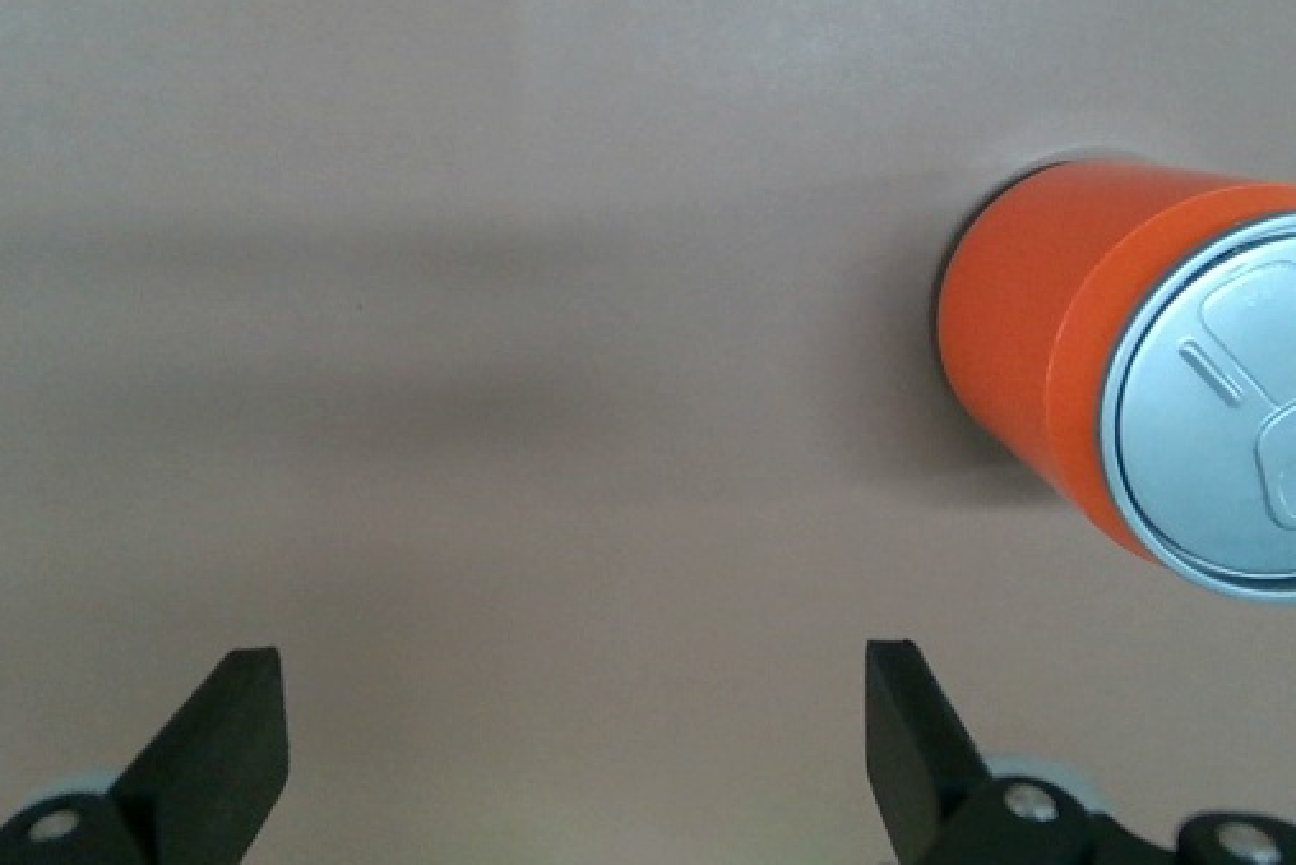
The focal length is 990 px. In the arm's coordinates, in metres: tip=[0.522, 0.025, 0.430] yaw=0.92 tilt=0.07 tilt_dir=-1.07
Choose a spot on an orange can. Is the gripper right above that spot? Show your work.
Orange can: pixel (1210, 355)
Where the gripper would land: (637, 264)
Gap right in the image ≈ 0.236 m
Gap up in the image ≈ -0.009 m
Image right, in the arm's axes = (cos(yaw), sin(yaw)) = (cos(0.92), sin(0.92)) = (0.606, 0.796)
Image up, in the arm's axes = (-sin(yaw), cos(yaw)) = (-0.796, 0.606)
Move = gap right × image right + gap up × image up = 0.236 × (0.606, 0.796) + (-0.009) × (-0.796, 0.606) = (0.150, 0.182) m
New position = tip + move = (0.522, 0.025) + (0.150, 0.182) = (0.672, 0.207) m
Distance to move = √(0.150² + 0.182²) = 0.236 m
Lined up (within 0.02 m)? 0.236 ≥ 0.02, so no
